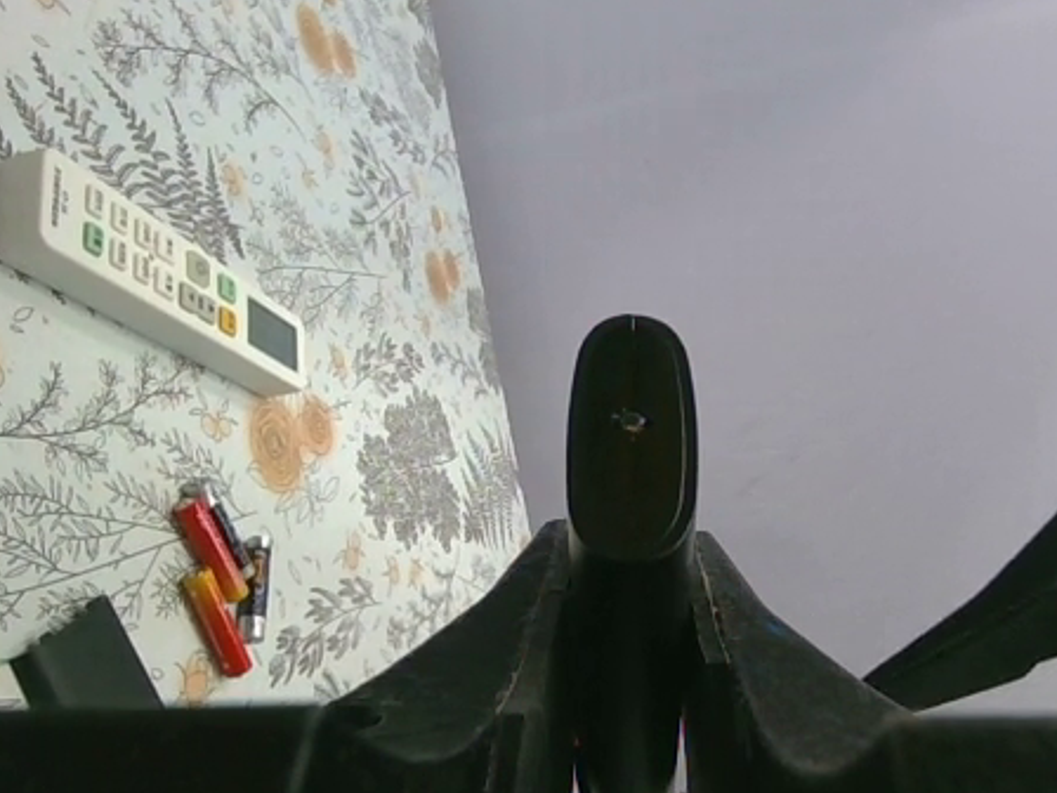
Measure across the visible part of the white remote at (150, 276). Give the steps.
Real size ≈ 3.7 cm
Edge pixels: (120, 322), (178, 236)
Apparent size = √((178 - 120)² + (322 - 236)²) = 104 px
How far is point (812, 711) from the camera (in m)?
0.08
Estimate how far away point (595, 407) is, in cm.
10.4
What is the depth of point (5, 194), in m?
0.28
